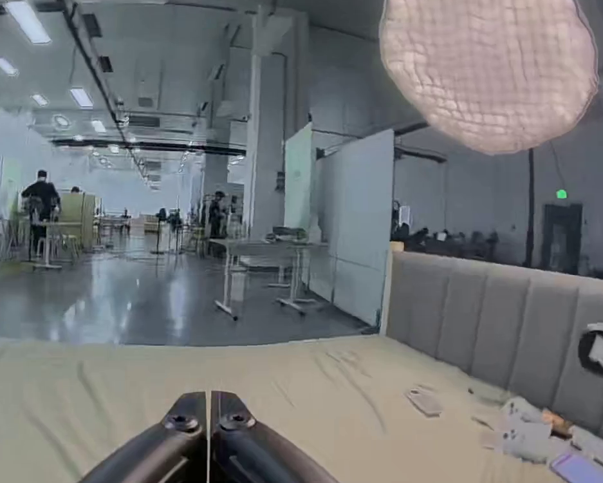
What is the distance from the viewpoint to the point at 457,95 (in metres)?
1.325

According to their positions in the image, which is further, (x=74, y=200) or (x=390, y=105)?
(x=390, y=105)

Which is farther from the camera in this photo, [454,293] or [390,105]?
[390,105]

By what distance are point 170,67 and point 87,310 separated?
6.982 meters

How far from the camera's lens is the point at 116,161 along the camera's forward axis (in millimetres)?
6952

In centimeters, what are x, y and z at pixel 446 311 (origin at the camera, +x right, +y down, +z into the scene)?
(50.4, 23.2, 119.9)

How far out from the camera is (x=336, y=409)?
2.800 feet

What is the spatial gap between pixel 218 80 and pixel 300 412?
8.133 m

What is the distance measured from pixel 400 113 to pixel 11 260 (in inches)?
364.63

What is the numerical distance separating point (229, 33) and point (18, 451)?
8066 millimetres

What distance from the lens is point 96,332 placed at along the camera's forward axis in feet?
8.178

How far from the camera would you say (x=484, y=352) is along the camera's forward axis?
1.037 meters

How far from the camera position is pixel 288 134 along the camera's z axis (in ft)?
21.743

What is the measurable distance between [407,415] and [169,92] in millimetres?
8727

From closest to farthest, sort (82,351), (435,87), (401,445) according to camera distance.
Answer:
(401,445)
(82,351)
(435,87)

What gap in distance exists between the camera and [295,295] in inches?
165.74

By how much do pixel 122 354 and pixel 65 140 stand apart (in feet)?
24.443

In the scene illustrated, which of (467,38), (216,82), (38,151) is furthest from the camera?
(216,82)

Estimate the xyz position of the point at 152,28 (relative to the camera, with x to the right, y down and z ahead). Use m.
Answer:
(-2.941, -4.616, 6.488)

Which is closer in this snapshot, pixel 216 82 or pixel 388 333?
pixel 388 333

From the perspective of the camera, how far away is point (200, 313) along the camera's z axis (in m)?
3.473

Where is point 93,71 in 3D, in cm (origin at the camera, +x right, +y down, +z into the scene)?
(-377.1, -328.7, 565.1)

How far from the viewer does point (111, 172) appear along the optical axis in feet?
22.590
